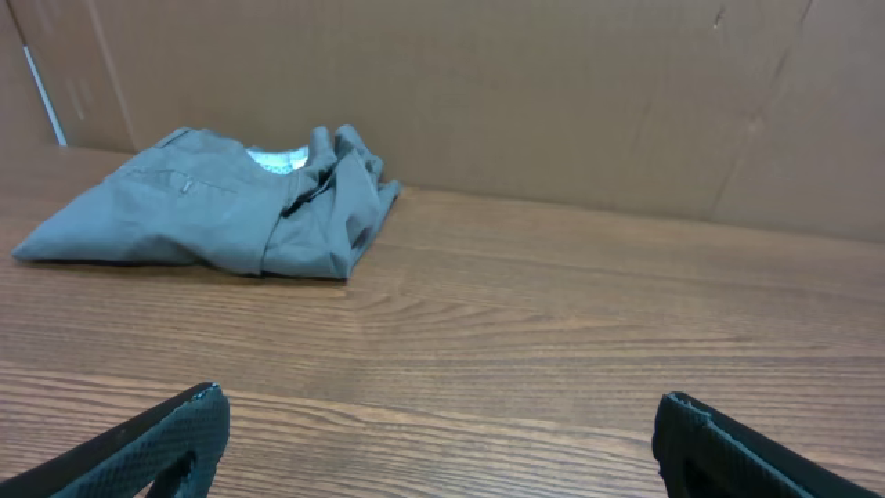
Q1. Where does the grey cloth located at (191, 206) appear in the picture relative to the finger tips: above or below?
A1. above

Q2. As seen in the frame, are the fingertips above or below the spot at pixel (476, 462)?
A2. above

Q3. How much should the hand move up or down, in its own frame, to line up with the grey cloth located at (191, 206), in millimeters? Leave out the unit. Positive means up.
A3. -69

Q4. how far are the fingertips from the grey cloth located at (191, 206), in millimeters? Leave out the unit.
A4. 388

